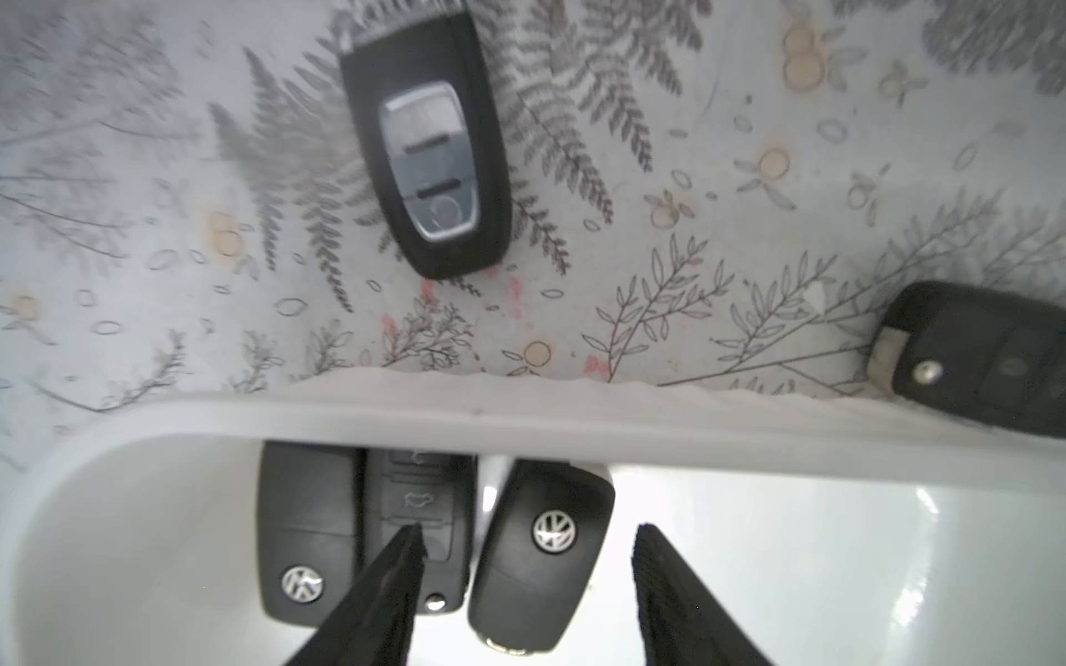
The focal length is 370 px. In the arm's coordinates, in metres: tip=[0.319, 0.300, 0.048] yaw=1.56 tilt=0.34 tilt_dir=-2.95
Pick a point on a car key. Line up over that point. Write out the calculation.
Car key: at (543, 553)
Spot straight below the gripper: (532, 511)
Gap right in the image ≈ 0.003 m
Gap up in the image ≈ -0.012 m
Image right, in the arm's axes = (cos(yaw), sin(yaw)) = (cos(1.56), sin(1.56)) = (0.011, 1.000)
Image up, in the arm's axes = (-sin(yaw), cos(yaw)) = (-1.000, 0.011)
Move = gap right · image right + gap up · image up = 0.003 · (0.011, 1.000) + (-0.012) · (-1.000, 0.011) = (0.012, 0.003) m
New position = tip + move = (0.319, 0.300) + (0.012, 0.003) = (0.331, 0.303) m
Length of the move = √(0.012² + 0.003²) = 0.012 m
Lined up before the move (within 0.02 m)? 0.012 < 0.02, so yes
